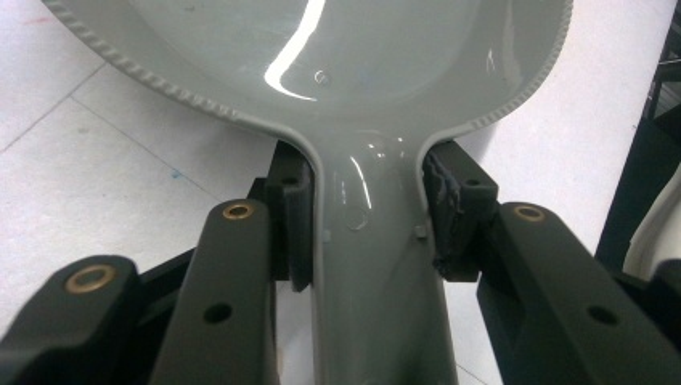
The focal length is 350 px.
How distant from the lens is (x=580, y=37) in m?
0.185

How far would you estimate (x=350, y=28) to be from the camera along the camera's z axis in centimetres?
11.6

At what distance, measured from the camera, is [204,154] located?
12.1cm

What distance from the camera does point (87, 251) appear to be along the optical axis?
0.341 feet

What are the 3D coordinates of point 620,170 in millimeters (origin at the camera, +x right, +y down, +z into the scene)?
(137, -11, 169)

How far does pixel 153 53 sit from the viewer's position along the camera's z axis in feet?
0.283

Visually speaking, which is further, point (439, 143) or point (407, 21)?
point (407, 21)

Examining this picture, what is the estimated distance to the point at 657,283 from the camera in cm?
6.2

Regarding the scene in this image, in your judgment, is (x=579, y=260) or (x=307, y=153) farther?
(x=307, y=153)

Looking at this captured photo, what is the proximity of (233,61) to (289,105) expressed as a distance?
0.81 inches

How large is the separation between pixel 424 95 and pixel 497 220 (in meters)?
0.057

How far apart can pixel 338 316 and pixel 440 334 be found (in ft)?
0.078

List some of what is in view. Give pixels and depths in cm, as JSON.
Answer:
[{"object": "dustpan handle", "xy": [373, 265], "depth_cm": 8.4}]

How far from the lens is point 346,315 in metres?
0.080

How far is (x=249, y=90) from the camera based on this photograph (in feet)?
0.336

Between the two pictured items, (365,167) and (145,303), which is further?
(365,167)

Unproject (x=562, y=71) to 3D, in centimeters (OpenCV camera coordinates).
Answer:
(11.2, -6.2, 17.5)

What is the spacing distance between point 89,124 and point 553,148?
187mm
